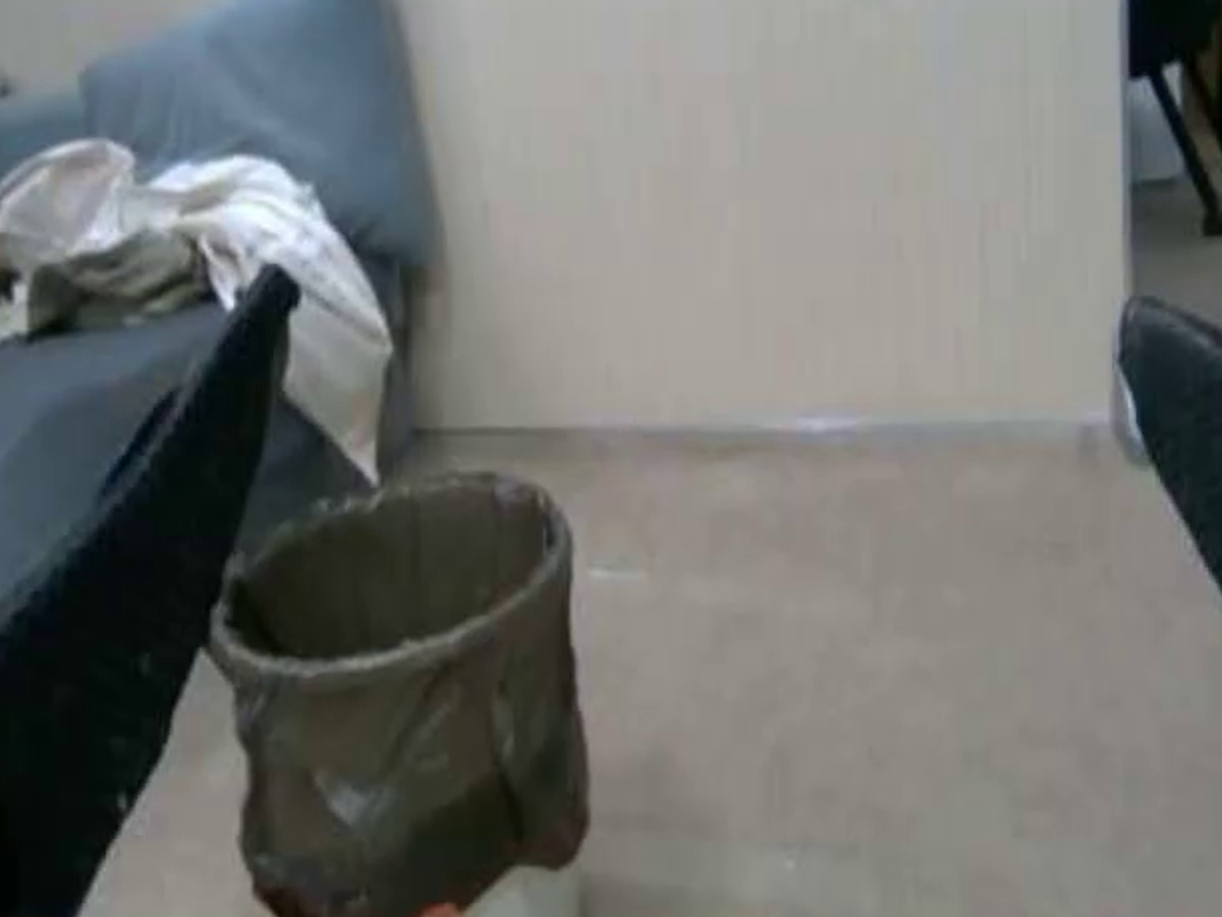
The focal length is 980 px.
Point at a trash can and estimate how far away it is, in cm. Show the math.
Location: (416, 740)
Edges: (238, 735), (577, 710)
Span in the image = √((577 - 238)² + (735 - 710)²) = 340 px
Real span ≈ 21.7 cm
Distance = focal length × real span / span in the image = 980 × 21.7 / 340 = 62.5 cm
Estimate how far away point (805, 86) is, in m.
1.459
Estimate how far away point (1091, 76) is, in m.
1.339
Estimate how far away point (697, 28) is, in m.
1.490
